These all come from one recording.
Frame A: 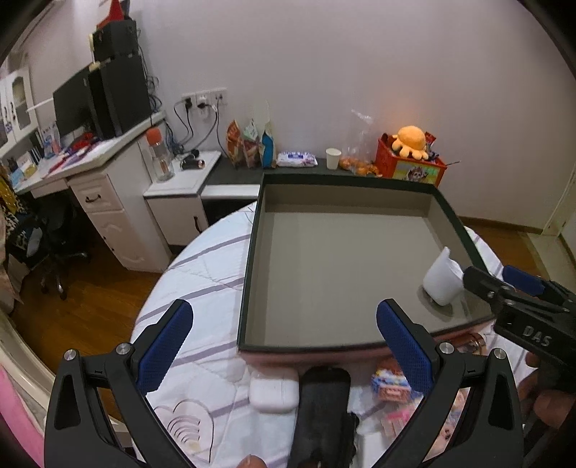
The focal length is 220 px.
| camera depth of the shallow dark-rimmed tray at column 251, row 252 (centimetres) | 21.8 |
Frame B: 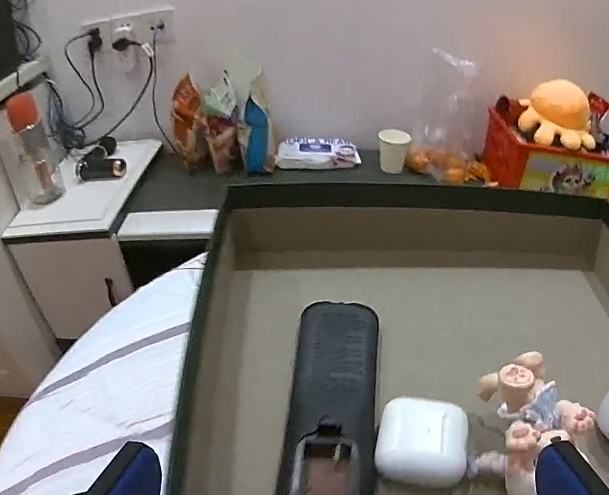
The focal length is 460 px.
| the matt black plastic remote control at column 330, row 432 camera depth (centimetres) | 19.9 |
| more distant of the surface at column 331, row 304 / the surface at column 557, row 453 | surface at column 331, row 304 |
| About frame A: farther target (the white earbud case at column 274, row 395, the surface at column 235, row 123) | surface at column 235, row 123 |
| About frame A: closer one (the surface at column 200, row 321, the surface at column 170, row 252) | surface at column 200, row 321 |
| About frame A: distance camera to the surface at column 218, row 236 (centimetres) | 30.0 |
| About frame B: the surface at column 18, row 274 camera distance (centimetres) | 94.0 |
